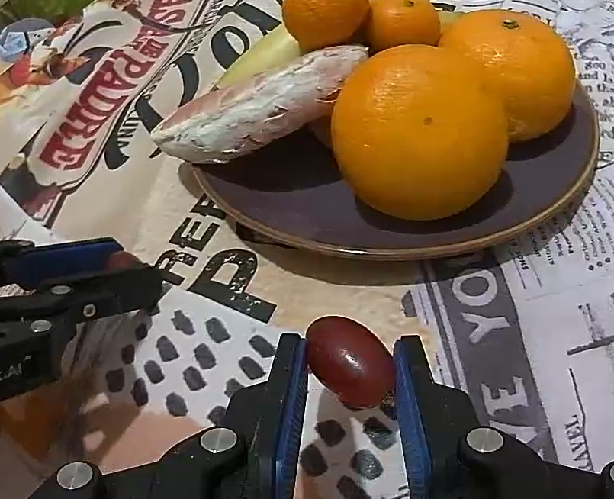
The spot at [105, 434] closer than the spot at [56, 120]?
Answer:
Yes
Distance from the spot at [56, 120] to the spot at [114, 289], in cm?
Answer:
roughly 19.0 cm
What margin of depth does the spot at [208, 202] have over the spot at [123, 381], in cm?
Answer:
The spot at [208, 202] is farther by 5.1 cm.
